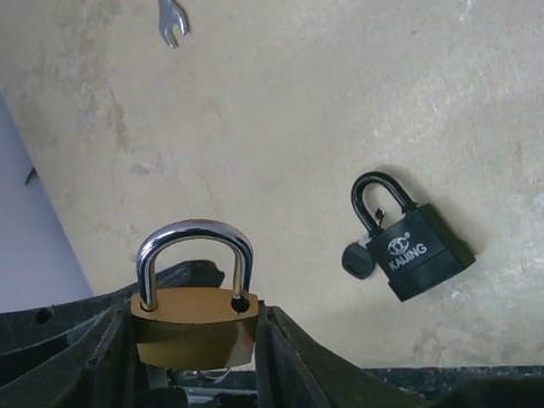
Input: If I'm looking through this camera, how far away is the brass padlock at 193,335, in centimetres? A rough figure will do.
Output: Approximately 13 centimetres.
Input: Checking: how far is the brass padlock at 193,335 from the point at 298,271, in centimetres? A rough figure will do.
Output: roughly 32 centimetres
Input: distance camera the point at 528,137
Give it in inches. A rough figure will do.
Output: I'd estimate 12 inches.
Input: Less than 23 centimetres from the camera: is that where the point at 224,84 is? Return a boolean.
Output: false
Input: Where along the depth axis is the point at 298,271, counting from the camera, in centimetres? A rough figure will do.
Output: I'd say 45 centimetres.
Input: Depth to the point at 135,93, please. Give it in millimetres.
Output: 516 millimetres or so.
